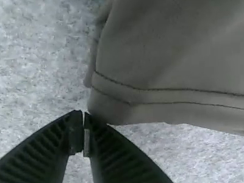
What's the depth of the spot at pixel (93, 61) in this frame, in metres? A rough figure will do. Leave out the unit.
0.15
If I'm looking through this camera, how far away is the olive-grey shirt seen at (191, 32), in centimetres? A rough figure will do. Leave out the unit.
13
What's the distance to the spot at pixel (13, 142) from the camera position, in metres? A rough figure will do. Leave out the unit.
0.19
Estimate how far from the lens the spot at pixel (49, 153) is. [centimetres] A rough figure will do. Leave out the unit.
10
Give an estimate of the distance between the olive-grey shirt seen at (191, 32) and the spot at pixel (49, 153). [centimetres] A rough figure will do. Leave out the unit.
8
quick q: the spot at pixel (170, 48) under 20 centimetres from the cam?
Yes
